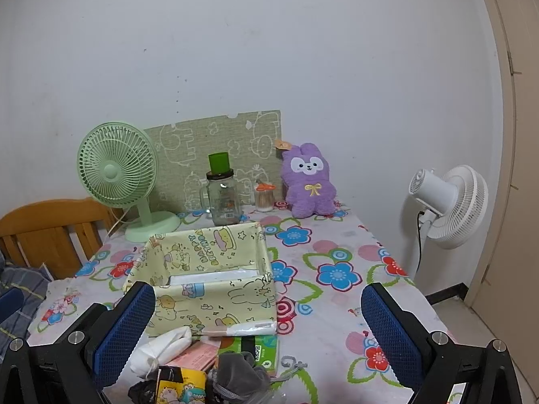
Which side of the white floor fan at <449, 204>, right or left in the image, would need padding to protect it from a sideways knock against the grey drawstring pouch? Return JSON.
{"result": "left"}
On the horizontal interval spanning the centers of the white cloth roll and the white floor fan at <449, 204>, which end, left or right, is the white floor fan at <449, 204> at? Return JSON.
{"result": "right"}
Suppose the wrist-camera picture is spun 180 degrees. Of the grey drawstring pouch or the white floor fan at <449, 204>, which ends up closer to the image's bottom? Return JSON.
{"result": "the white floor fan"}
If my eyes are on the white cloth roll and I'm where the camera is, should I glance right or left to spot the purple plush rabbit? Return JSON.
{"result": "right"}
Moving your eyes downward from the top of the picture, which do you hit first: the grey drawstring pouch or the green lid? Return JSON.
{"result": "the green lid"}
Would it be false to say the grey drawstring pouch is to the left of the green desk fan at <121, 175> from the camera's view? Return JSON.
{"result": "yes"}
